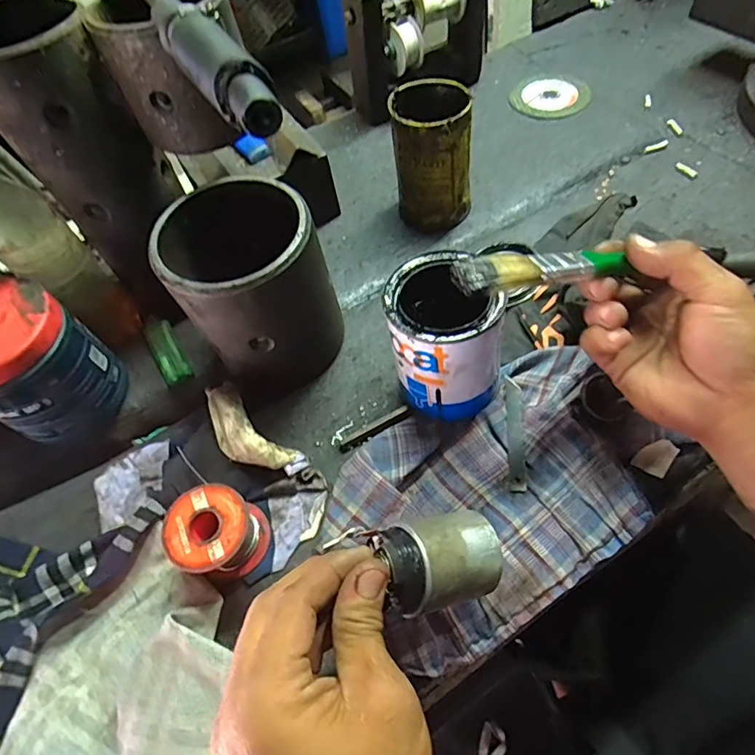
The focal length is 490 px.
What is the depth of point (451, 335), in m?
0.327
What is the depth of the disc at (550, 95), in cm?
61.9
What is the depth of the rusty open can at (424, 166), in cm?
47.6
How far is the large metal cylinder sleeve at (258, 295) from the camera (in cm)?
39.0
